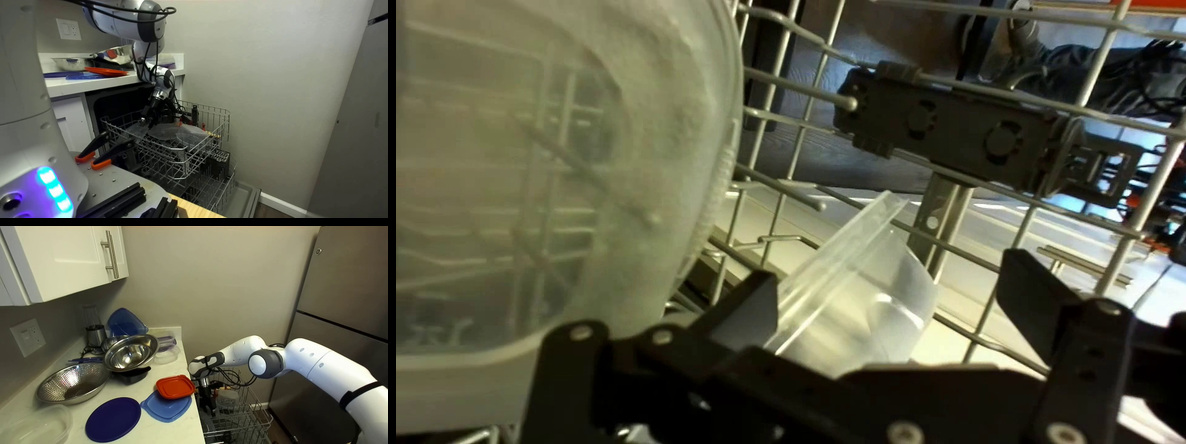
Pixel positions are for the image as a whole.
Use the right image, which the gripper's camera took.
- distance from camera to point (973, 109)? (Unit: m)
- About 0.259 m from the camera.
- How far is point (1081, 319) from me, looking through this camera? (Unit: m)
- I'd say 0.114 m.
- Am I right that point (906, 142) is closer to the camera than point (946, 394), or not?
- No.
- Quick one: depth of point (945, 212)? (Unit: m)
- Approximately 0.278 m.
- Find the distance between point (741, 340) and the camera. (Unit: m)
- 0.097 m or so.
- Point (906, 142) is how far from point (741, 340)? (Unit: m)
- Close to 0.218 m.
- Now find how far point (1081, 319) is from point (946, 394). (Unit: m)
- Close to 0.050 m.
- Find the distance between point (623, 370) and the camera. (Unit: m)
- Its depth is about 0.094 m.
